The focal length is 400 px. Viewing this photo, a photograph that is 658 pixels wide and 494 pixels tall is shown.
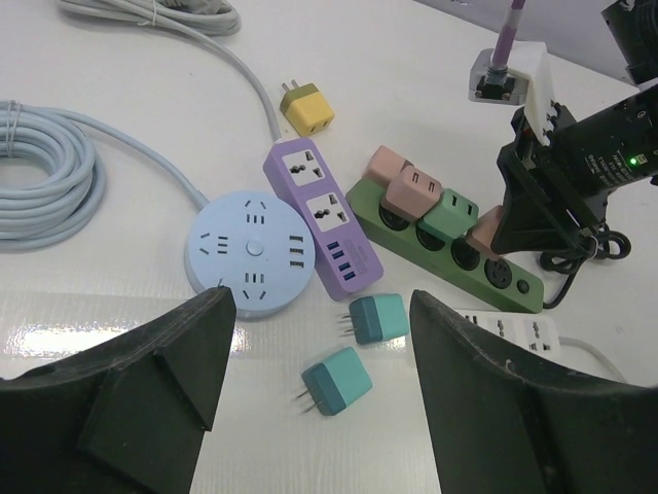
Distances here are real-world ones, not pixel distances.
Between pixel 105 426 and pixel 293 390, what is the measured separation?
0.938 feet

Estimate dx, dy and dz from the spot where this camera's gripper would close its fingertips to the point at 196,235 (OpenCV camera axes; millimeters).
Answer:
(-106, -29, 176)

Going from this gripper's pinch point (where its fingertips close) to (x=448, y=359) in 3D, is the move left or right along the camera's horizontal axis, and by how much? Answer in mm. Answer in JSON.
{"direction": "right", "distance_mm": 32}

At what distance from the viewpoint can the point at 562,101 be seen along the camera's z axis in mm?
675

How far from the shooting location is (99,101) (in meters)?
0.36

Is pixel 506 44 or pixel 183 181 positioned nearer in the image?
pixel 506 44

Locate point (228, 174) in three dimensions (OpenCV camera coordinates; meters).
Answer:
(-0.101, -0.073, 0.387)

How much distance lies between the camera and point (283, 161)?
1.247 ft

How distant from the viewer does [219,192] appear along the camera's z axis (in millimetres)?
377

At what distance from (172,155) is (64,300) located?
154 millimetres

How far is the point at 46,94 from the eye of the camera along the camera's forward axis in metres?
0.35

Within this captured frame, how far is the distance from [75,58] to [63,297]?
22.7cm

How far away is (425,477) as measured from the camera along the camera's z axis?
356 millimetres

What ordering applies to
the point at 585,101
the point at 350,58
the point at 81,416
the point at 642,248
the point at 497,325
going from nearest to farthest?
the point at 81,416 → the point at 497,325 → the point at 350,58 → the point at 642,248 → the point at 585,101

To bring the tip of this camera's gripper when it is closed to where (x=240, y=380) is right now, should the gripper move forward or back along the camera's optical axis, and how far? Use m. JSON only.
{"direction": "forward", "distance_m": 0.177}

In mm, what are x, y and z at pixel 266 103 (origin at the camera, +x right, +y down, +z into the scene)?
(-71, -157, 427)

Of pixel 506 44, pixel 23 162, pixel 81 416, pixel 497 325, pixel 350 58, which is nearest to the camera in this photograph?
pixel 81 416

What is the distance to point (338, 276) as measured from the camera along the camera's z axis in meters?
0.36

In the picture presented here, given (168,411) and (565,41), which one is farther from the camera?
(565,41)

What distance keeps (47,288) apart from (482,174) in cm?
48.7

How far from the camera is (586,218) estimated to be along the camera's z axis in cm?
30.6

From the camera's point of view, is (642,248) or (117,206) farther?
(642,248)

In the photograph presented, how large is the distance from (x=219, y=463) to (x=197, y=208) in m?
0.21

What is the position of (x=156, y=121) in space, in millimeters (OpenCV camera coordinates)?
(-167, -122, 377)

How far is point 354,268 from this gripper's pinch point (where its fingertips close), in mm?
221

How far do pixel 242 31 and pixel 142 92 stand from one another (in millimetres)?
146

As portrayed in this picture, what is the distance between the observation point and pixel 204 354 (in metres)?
0.12
